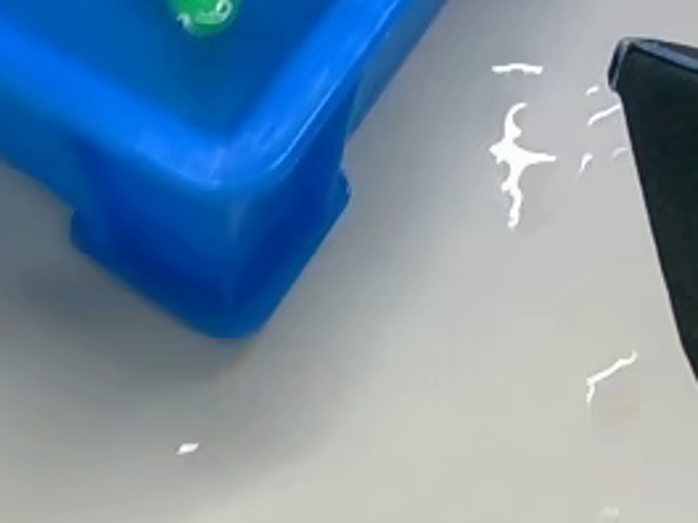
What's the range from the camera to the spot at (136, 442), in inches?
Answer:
8.2
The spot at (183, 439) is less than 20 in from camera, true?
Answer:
yes
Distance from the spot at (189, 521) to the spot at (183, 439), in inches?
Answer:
0.6
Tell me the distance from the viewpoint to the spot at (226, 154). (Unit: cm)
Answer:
15.2
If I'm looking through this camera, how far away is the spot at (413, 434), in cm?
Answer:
21.4
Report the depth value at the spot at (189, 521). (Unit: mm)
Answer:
203
